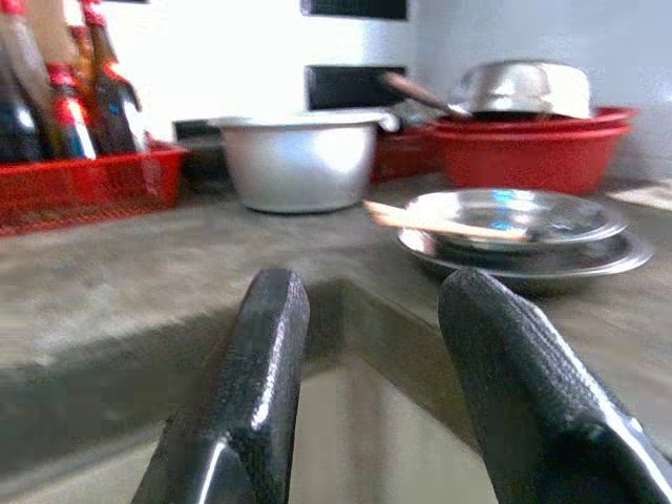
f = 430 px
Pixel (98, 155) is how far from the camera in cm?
55
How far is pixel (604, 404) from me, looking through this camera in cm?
6
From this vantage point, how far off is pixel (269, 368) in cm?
6
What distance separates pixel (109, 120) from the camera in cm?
55
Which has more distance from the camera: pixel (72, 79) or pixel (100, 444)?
pixel (72, 79)
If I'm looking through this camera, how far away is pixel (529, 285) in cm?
29
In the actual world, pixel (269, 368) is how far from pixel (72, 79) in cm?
62
